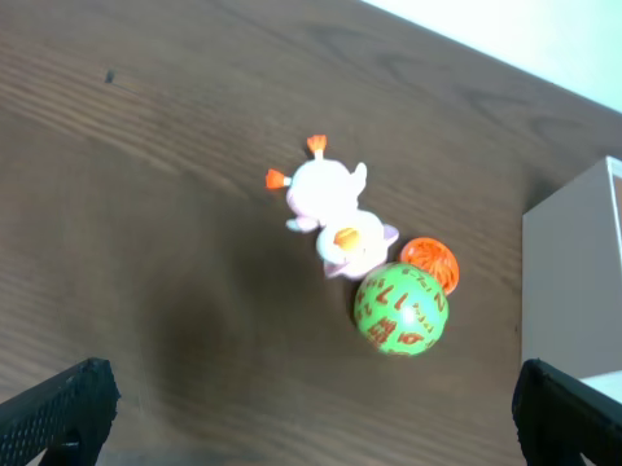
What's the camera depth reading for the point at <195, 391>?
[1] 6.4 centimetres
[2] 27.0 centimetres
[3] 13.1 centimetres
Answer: [2]
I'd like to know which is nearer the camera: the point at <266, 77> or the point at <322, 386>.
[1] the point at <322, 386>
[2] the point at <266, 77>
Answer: [1]
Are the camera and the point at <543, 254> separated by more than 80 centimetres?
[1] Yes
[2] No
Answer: [2]
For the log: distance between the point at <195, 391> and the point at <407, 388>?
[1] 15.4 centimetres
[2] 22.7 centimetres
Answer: [1]
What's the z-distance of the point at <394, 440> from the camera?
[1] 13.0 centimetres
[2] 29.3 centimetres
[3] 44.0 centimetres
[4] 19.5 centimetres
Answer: [2]
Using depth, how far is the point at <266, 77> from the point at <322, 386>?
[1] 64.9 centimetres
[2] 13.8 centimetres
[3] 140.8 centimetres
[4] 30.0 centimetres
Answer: [4]
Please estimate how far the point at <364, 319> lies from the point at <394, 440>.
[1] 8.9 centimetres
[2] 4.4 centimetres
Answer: [1]
